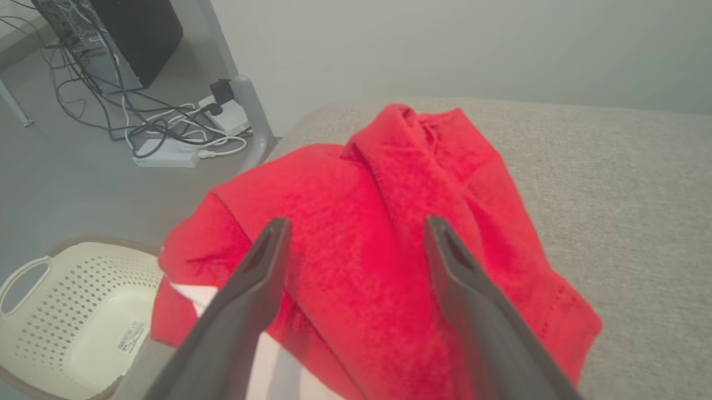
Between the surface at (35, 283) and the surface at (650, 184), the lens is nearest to the surface at (650, 184).
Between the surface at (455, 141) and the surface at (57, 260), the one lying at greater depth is the surface at (57, 260).
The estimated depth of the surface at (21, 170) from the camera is 92.2 centimetres.
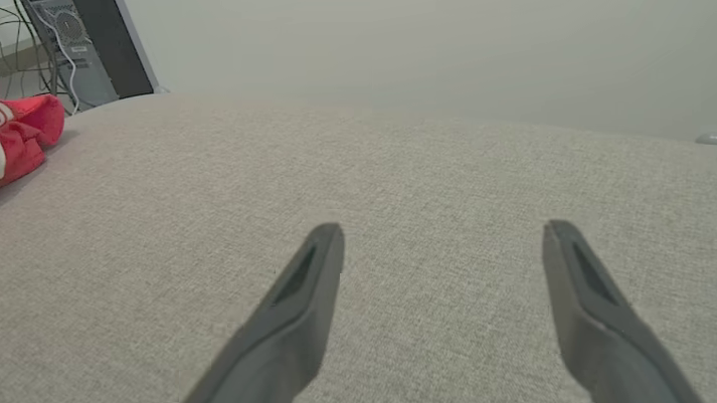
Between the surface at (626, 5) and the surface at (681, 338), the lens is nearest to the surface at (681, 338).
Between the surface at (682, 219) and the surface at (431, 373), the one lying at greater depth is the surface at (682, 219).
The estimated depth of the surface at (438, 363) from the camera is 17.1 centimetres.
